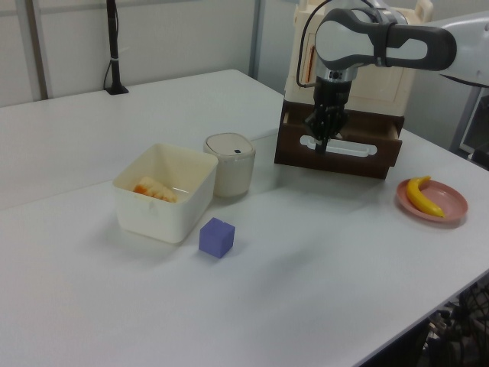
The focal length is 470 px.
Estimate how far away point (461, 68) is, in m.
0.662
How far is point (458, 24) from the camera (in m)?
0.652
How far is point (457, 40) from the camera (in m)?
0.647
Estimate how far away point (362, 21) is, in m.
0.757
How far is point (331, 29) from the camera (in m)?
0.772
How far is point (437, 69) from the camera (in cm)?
67.7
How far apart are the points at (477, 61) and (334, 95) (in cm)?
33.8
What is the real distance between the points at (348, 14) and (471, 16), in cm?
19.2
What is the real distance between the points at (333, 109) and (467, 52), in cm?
37.3
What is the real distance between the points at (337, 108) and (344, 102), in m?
0.038
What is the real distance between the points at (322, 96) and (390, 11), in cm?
21.3
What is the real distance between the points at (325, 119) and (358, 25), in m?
0.279
